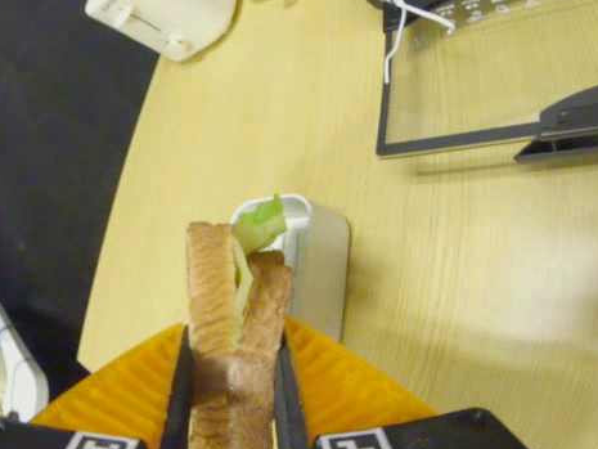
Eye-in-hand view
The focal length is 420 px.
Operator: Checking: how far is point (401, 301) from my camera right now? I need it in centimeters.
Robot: 25.8 cm.
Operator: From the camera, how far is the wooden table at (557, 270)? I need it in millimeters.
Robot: 203 mm.
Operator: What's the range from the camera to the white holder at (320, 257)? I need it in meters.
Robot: 0.259 m.
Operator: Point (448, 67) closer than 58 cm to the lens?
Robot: Yep.
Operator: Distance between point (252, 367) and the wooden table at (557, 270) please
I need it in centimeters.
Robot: 17.9 cm.
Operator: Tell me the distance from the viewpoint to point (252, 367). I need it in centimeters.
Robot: 11.9 cm.
